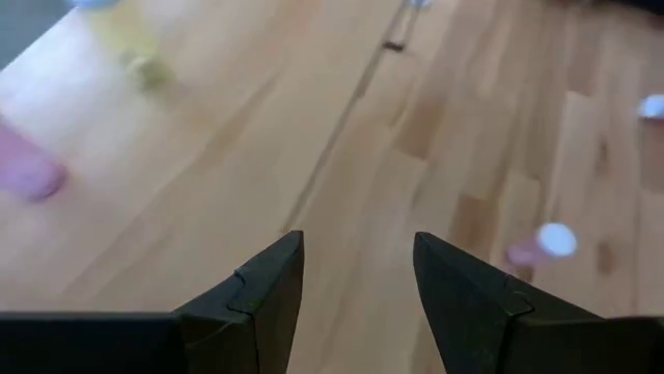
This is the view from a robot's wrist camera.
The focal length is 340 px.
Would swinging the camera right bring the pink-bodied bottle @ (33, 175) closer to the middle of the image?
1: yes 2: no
2
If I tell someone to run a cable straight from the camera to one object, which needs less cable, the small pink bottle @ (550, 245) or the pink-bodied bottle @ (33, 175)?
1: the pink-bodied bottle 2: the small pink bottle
1
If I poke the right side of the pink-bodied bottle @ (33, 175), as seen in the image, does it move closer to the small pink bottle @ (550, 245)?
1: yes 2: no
2
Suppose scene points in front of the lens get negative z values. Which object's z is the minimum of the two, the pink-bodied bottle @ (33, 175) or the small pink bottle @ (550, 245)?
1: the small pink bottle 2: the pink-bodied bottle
1
